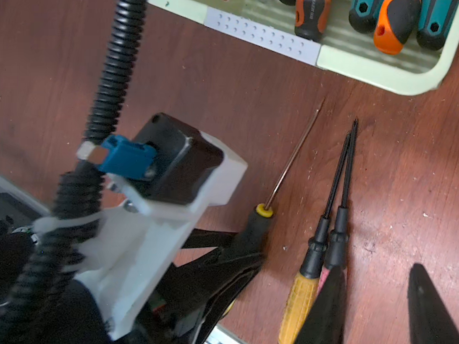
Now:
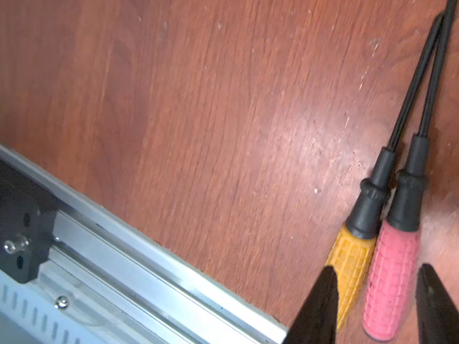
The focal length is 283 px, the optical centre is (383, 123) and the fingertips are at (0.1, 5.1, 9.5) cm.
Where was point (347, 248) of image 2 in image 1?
[299, 285]
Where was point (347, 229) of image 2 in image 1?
[300, 273]
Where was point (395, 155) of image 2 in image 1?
[329, 221]
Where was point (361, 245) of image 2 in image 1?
[309, 283]
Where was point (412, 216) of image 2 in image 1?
[341, 261]
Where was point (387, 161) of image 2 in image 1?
[324, 225]
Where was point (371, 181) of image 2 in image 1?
[315, 239]
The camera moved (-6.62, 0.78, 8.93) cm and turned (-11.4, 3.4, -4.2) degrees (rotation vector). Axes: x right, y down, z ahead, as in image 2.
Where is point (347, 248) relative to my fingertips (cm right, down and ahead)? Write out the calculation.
Match in image 1: (299, 285)
Lens distortion: small
Without the rotation = (299, 285) rotated by (11.4, -3.4, 4.2) degrees = (279, 213)
Disparity in x = 279 - 347 = -68 px
Pixels from centre = 279 - 383 = -104 px
Depth = (focal length * move right - pixels from centre * move ahead) / disparity = (283 * (-6.62) - (-104) * 8.93) / (-68) = (-1873.46 - (-928.72)) / (-68) = -944.74 / (-68) = 13.9 cm
Right of the camera ~ -1.8 cm
Down from the camera ~ 5.7 cm
Offset = (right, down, depth) - fingertips = (-1.8, 5.7, 13.9) - (0.1, 5.1, 9.5) = (-1.9, 0.6, 4.4) cm
If I closed now, would that point be between the fingertips? no
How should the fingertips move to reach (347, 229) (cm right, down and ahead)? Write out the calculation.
Match in image 1: (300, 273)
Lens distortion: small
Without the rotation = (300, 273) rotated by (11.4, -3.4, 4.2) degrees = (280, 203)
Disparity in x = 280 - 347 = -67 px
Pixels from centre = 280 - 383 = -103 px
Depth = (focal length * move right - pixels from centre * move ahead) / disparity = (283 * (-6.62) - (-103) * 8.93) / (-67) = (-1873.46 - (-919.79)) / (-67) = -953.67 / (-67) = 14.2 cm
Right of the camera ~ -1.8 cm
Down from the camera ~ 4.9 cm
Offset = (right, down, depth) - fingertips = (-1.8, 4.9, 14.2) - (0.1, 5.1, 9.5) = (-1.9, -0.2, 4.7) cm
If I closed now, would that point be between the fingertips? no
